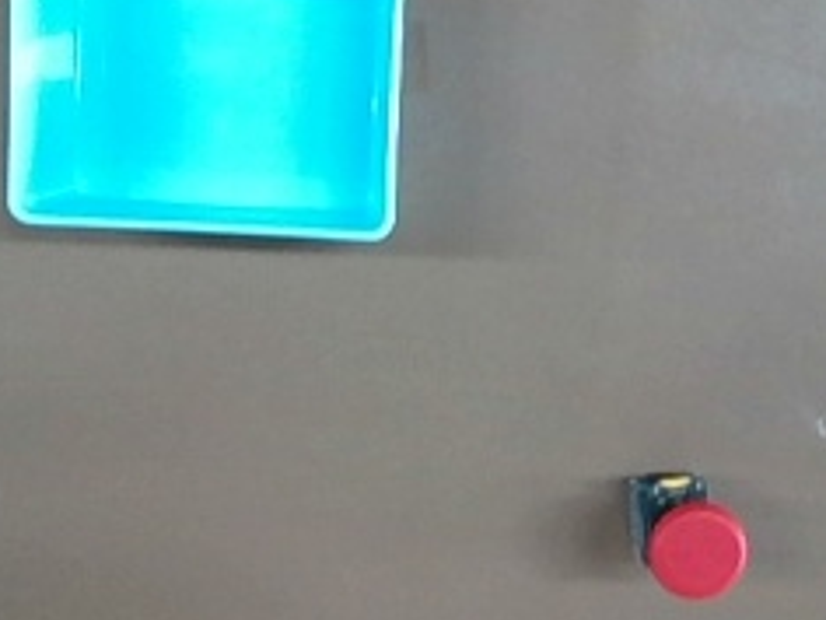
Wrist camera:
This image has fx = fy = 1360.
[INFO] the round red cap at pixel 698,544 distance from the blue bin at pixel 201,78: 11 in
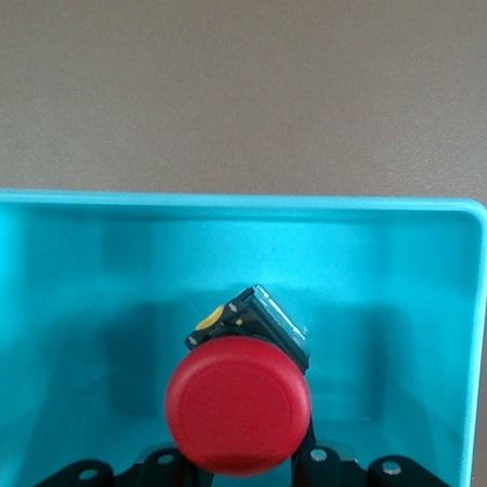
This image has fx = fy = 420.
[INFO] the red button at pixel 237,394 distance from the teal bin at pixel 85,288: 4 in
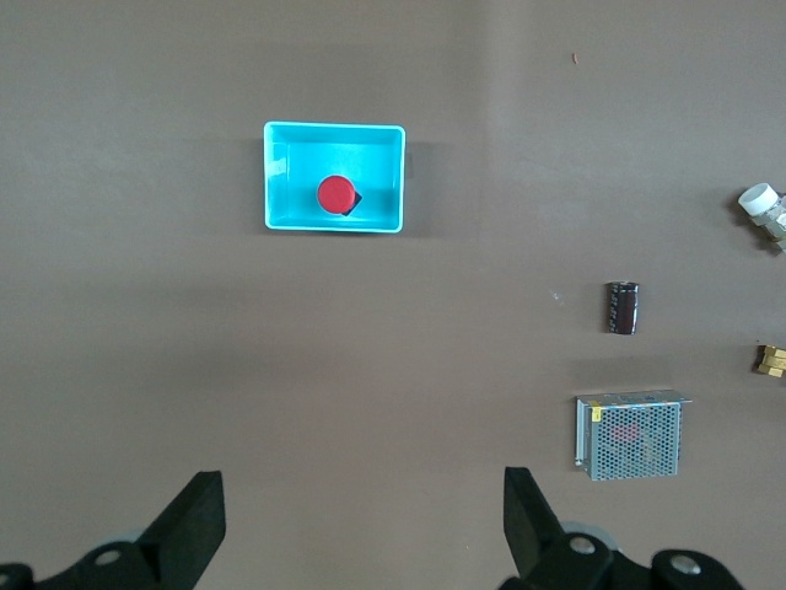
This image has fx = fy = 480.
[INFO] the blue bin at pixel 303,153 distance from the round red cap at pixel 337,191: 4 in
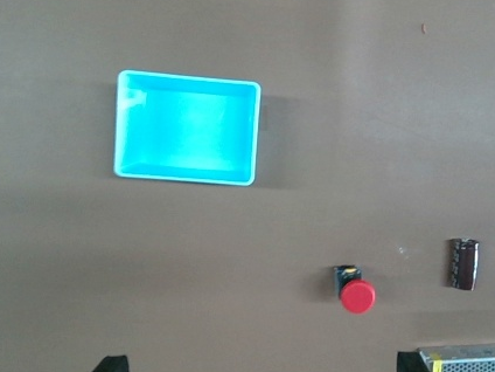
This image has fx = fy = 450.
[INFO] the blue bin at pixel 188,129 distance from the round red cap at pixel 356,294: 11 in
